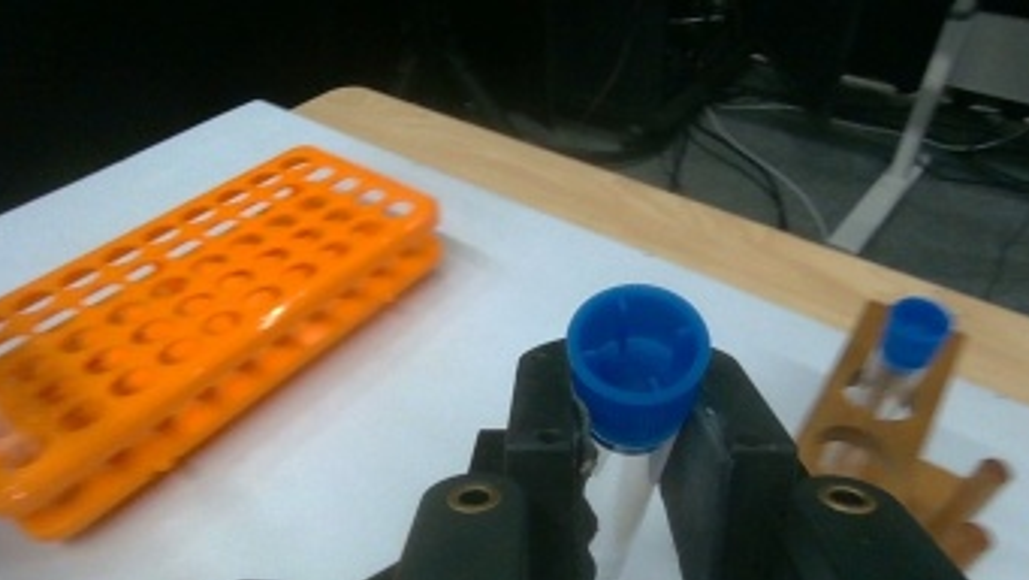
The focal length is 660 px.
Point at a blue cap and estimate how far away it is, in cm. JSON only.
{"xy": [918, 324], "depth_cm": 18.0}
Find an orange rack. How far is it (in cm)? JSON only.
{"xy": [134, 348], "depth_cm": 29.1}
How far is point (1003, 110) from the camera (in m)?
1.747
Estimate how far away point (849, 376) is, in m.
0.219
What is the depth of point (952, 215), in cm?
149.3
